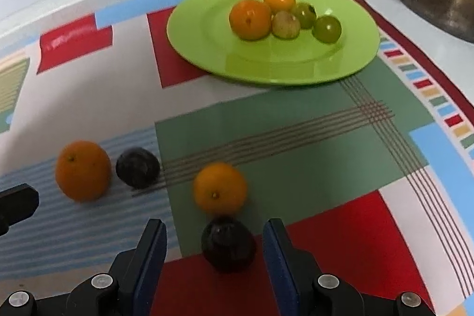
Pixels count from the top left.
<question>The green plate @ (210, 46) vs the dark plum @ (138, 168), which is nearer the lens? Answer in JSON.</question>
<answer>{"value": "dark plum"}</answer>
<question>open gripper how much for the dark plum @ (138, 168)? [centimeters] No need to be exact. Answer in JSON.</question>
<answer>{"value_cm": 3}</answer>
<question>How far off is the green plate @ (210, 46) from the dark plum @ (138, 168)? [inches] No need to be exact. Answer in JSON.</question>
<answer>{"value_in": 6}</answer>
